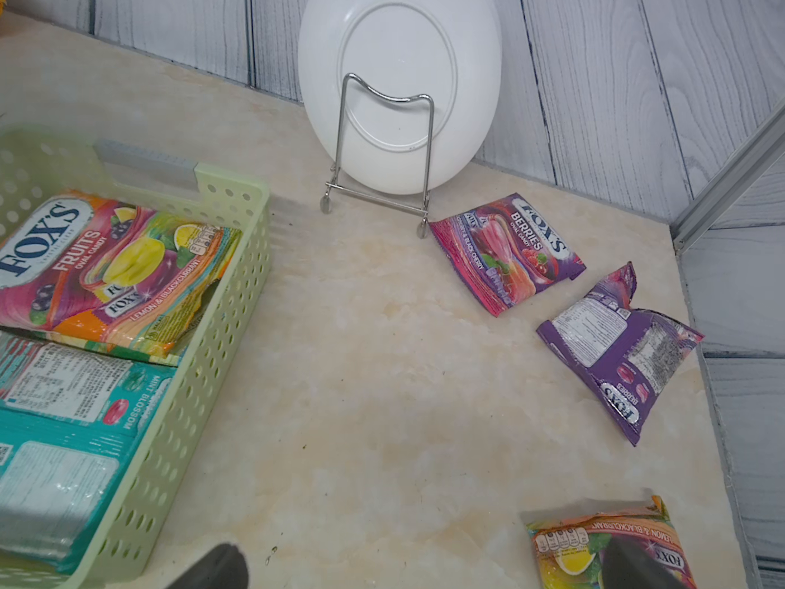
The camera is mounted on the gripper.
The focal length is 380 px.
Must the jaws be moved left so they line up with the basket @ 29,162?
Yes
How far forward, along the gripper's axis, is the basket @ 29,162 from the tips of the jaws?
About 26.2 cm, forward only.
